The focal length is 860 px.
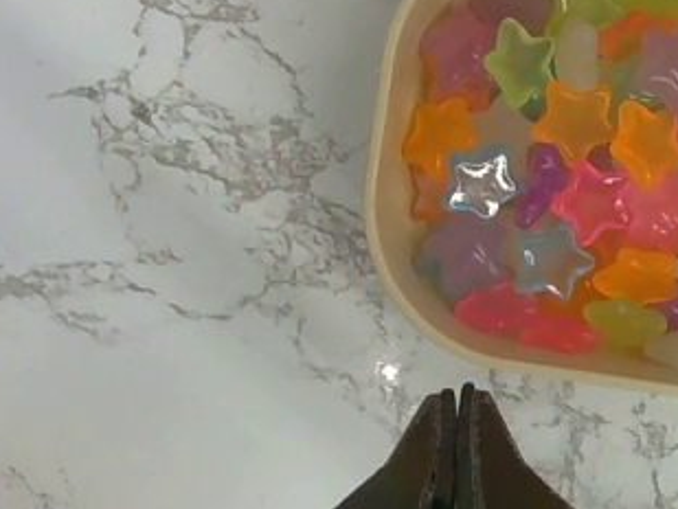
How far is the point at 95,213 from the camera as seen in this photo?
252mm

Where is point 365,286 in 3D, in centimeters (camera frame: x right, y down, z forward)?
(0.8, 0.9, 24.2)

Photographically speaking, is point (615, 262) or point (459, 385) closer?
point (615, 262)

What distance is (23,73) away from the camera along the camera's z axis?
0.828 feet

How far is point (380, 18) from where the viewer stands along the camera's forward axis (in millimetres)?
235

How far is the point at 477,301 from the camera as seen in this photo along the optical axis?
22.0 cm

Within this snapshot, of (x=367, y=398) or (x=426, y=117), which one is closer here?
(x=426, y=117)

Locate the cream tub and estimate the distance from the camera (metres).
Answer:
[396,80], 0.201 metres

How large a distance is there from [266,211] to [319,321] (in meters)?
0.03

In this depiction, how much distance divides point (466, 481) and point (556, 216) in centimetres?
12.8

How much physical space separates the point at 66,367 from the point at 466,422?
166 mm

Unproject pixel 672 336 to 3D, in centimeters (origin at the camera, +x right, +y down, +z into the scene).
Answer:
(8.6, 2.1, 21.2)

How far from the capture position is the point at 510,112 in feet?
0.70

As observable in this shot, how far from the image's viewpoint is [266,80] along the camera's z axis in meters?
0.24

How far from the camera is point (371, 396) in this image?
24.4 cm

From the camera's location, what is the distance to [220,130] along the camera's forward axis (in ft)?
0.80

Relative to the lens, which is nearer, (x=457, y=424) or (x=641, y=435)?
(x=457, y=424)

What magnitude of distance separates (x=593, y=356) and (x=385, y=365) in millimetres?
61
